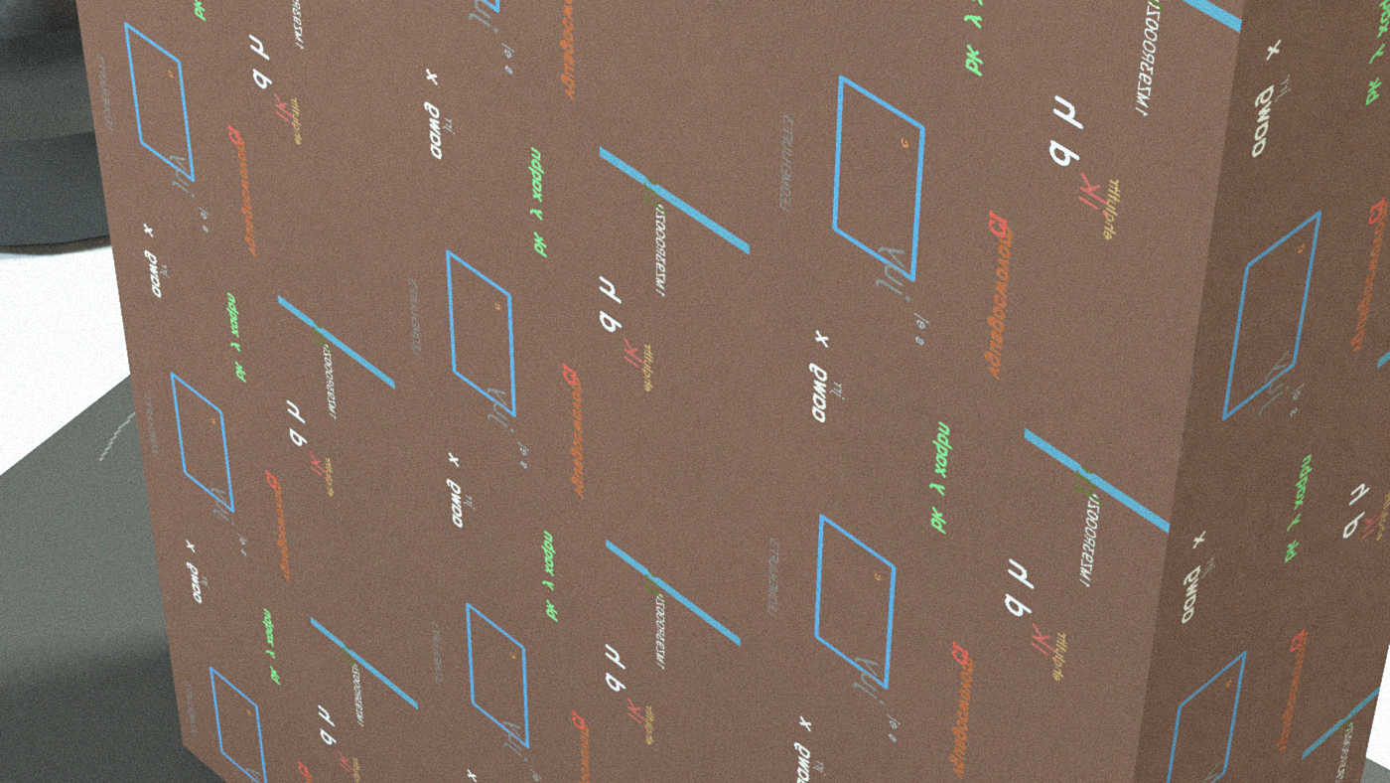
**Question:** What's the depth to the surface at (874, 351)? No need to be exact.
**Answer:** The surface at (874, 351) has a depth from the camera of 401 mm.

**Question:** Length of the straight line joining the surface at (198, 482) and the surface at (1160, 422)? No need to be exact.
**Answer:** In the real scene, the surface at (198, 482) and the surface at (1160, 422) are separated by 226 mm, point to point.

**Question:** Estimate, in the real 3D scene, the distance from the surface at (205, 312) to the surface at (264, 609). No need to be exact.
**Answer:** The direct distance between the surface at (205, 312) and the surface at (264, 609) works out to 60 mm.

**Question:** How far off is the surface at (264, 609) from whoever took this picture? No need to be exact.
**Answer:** From where the picture was taken, the surface at (264, 609) is about 562 mm away.

